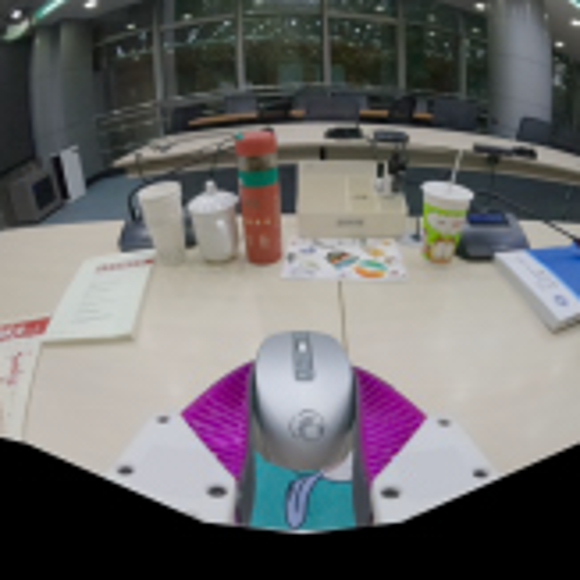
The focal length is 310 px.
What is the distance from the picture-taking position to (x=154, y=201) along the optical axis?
0.478 meters

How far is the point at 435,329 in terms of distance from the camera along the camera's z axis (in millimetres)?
388

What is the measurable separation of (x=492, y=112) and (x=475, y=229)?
397.9 centimetres

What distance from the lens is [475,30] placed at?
3.100 meters

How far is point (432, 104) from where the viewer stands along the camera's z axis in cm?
344.1

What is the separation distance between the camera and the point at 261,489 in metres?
0.237

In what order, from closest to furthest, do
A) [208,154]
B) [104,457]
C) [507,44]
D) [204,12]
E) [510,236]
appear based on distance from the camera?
1. [104,457]
2. [510,236]
3. [208,154]
4. [507,44]
5. [204,12]

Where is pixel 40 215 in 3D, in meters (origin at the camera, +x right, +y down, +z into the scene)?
(-3.323, -0.842, 3.006)

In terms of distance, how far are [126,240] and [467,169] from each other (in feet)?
5.609

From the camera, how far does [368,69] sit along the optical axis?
3917 mm

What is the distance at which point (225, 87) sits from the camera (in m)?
4.096

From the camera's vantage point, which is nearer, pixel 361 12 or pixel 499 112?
pixel 499 112

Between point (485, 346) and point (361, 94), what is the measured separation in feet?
15.150

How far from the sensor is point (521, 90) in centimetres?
232.5

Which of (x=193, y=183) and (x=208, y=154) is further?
(x=193, y=183)

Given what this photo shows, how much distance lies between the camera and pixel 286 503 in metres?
0.224

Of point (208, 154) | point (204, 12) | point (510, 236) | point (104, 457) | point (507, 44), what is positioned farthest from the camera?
point (204, 12)

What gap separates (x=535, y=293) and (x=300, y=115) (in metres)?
3.571

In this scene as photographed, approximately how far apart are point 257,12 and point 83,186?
12.414 ft

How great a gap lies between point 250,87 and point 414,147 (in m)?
3.850

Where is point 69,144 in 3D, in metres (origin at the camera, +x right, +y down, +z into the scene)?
(-3.445, -2.079, 3.449)

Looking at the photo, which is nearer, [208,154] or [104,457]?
[104,457]

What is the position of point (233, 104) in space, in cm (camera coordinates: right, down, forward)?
(-80.7, -248.2, 364.8)
